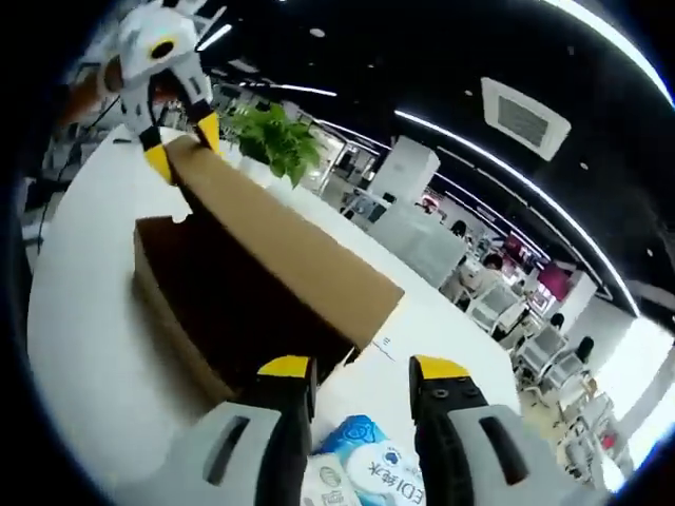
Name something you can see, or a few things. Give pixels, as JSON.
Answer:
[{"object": "tissue pack", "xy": [364, 474]}, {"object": "box", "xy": [227, 315]}]

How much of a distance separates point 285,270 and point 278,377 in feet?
0.160

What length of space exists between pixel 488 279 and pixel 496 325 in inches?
22.15

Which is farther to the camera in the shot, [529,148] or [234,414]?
[529,148]

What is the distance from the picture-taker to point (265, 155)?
0.609 metres

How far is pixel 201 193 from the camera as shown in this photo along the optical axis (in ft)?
0.396

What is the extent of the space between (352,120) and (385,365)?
610.3cm

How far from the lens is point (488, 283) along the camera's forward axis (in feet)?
6.433

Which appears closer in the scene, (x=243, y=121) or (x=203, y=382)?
(x=203, y=382)

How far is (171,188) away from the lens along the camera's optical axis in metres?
0.446

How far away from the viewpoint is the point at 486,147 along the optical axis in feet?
9.807

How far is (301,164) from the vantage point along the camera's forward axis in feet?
2.266

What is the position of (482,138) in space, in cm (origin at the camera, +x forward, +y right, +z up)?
(283.7, 213.8, 195.8)

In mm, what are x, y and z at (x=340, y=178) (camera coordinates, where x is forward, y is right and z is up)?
(5511, -334, 2028)

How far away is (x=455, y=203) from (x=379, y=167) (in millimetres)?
2104

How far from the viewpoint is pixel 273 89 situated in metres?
4.644

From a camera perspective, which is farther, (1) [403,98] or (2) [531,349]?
(1) [403,98]

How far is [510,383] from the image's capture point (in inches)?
20.70
